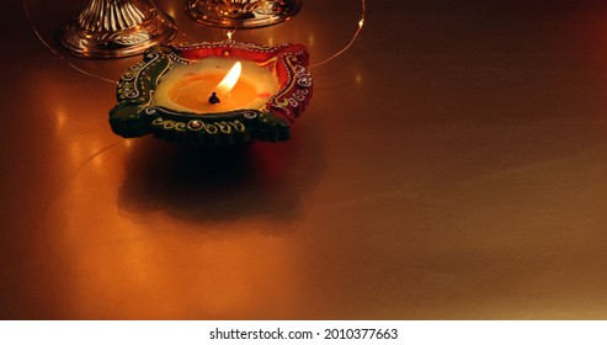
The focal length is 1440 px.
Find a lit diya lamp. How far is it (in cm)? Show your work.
Position in the image: (213, 94)
Endpoints: (110, 111), (312, 84)
Size in pixels = √((312 − 110)² + (111 − 84)²) = 204 px
True size ≈ 8.0 cm
Depth = focal length × true size ÷ size in pixels = 1440 × 8.0 ÷ 204 = 56.5 cm
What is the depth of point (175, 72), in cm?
58.5
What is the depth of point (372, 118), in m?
0.59
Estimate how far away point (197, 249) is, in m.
0.52
